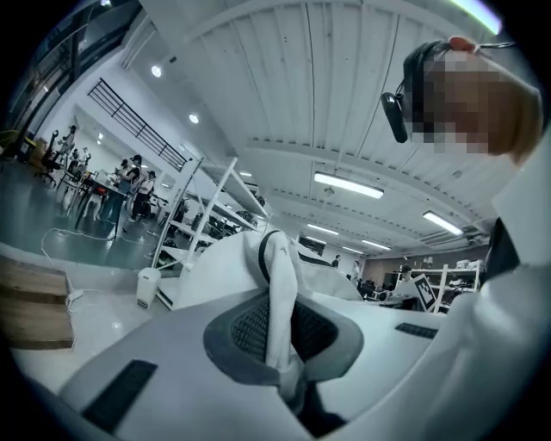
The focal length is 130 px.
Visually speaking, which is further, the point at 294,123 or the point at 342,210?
the point at 342,210

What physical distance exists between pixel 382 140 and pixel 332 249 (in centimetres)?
507.6

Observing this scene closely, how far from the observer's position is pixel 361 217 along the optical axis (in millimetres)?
3299

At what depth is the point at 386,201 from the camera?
2.33m

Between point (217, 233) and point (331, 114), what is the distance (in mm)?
2111

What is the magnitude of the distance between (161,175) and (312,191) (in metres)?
6.99

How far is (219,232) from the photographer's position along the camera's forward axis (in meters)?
1.62

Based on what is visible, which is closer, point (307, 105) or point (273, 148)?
point (307, 105)

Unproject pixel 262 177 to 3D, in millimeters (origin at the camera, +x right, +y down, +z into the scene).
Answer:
(-382, -1181, 3327)

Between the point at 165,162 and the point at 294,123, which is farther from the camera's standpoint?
the point at 165,162

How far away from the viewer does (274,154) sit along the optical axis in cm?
247.2

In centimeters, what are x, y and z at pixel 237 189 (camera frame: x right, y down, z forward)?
(-62.9, -50.4, 199.3)

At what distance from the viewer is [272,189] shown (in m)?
4.04

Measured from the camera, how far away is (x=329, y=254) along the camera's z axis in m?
5.63

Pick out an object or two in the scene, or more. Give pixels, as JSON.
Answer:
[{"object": "white bag", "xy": [280, 294]}]

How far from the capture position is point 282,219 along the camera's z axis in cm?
529.3

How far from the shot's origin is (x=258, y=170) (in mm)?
3105

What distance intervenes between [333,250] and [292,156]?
4889 mm
